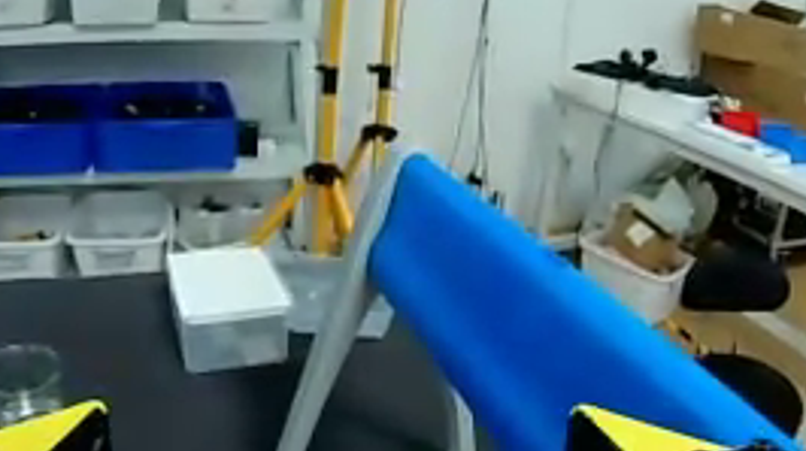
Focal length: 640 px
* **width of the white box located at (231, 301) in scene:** 106 mm
